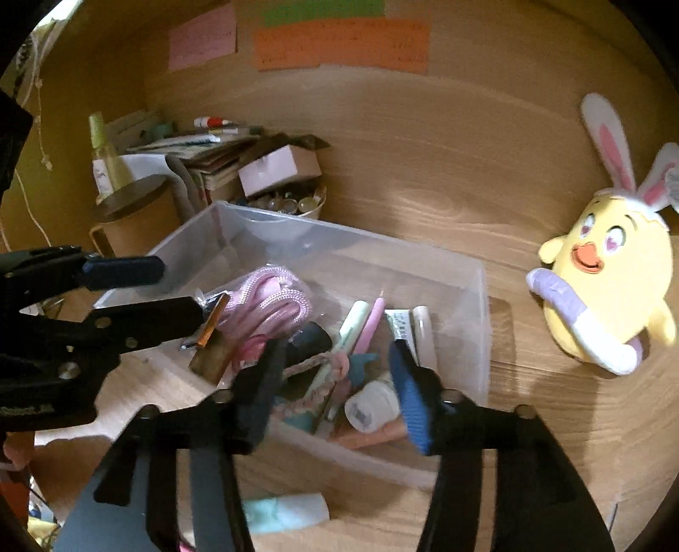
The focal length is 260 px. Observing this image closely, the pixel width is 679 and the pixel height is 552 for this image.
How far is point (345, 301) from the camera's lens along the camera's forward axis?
252 mm

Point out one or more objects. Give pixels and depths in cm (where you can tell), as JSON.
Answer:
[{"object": "wooden back panel", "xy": [467, 106], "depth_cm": 20.4}, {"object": "orange paper", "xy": [339, 44]}, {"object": "light wood-grain desk", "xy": [424, 204], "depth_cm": 29.8}, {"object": "green paper", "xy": [322, 10]}, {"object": "pink paper", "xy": [202, 36]}]

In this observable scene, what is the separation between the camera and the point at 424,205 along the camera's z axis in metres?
0.30

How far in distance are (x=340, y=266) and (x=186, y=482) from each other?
224mm

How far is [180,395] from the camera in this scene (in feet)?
0.57

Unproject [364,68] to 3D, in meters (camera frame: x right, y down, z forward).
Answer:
(0.033, -0.233, 0.214)

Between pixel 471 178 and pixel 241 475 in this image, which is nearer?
pixel 241 475

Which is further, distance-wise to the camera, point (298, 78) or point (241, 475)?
point (298, 78)

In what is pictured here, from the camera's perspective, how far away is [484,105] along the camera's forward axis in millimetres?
195

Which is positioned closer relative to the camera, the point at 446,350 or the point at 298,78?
the point at 446,350

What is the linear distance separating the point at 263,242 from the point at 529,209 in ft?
1.02

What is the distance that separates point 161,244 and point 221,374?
0.12m

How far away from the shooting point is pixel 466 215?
11.22 inches

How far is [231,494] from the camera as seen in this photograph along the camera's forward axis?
0.138ft

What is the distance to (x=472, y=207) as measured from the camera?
0.28 metres

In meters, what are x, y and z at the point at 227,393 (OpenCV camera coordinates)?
(-0.035, 0.037, 0.077)

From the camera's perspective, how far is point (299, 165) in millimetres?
258

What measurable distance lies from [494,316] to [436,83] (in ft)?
0.84
